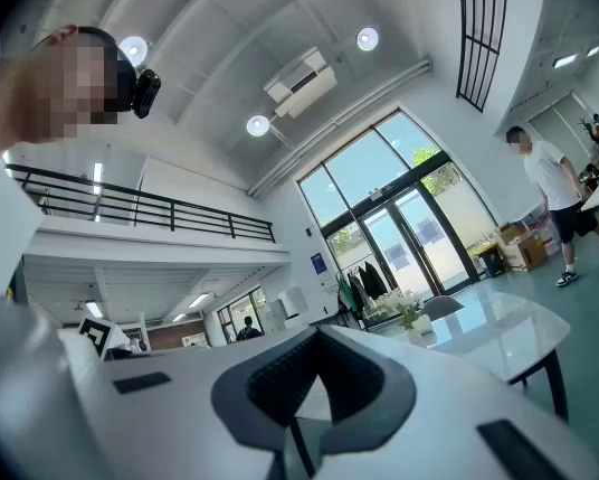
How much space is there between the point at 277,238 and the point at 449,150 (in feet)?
16.011

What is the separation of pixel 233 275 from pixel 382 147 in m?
5.341

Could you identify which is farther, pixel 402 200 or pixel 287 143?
pixel 287 143

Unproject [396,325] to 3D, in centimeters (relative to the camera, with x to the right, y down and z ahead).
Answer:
(194.9, 175.5, 288.0)

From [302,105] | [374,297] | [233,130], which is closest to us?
[374,297]

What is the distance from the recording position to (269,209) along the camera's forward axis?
5245 millimetres

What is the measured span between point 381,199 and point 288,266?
9.589 feet

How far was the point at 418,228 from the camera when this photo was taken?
10.132 feet

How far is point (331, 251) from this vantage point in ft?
13.803

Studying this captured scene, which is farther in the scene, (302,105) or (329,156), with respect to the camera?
(329,156)

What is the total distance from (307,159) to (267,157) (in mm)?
1674

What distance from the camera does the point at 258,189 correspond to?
516.8 cm

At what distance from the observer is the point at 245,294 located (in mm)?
5782

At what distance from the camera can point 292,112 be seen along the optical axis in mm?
3690

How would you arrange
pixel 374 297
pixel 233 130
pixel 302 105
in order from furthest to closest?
pixel 233 130
pixel 302 105
pixel 374 297

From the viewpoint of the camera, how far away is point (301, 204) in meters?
4.561

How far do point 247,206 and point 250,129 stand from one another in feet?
6.959

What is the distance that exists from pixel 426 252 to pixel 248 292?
5429 millimetres

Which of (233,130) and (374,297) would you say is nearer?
(374,297)

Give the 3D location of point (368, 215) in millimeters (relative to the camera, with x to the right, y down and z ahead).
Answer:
(1627, -597, 3779)

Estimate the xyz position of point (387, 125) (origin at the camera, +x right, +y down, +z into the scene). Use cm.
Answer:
(228.6, -311.9, 368.4)

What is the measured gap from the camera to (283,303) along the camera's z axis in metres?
4.217

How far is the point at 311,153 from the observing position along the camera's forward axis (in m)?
4.519
